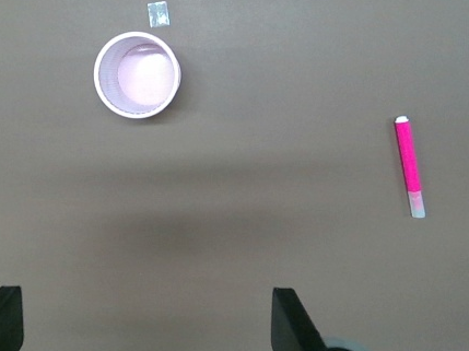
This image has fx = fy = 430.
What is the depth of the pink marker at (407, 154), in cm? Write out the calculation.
Real span ≈ 13.3 cm
Edge pixels: (401, 116), (419, 217)
Apparent span = √((419 − 401)² + (217 − 116)²) = 103 px
Depth = focal length × real span / apparent span = 430 × 13.3 / 103 = 55.5 cm
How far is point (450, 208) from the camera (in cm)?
53.8
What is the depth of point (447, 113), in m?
0.521
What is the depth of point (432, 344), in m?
0.565
